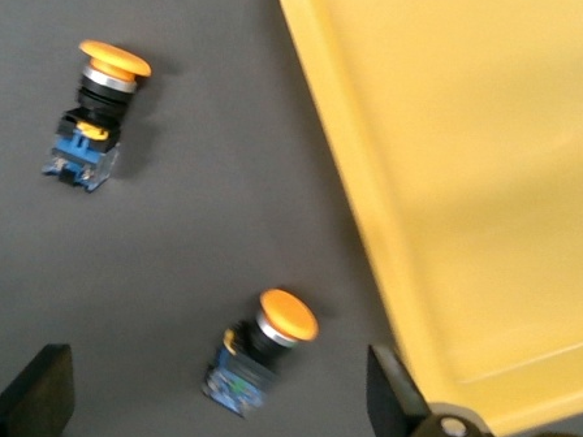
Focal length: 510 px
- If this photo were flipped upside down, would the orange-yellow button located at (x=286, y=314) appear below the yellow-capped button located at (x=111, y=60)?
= no
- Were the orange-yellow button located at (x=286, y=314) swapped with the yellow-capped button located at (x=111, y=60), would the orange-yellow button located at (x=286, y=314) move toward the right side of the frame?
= no
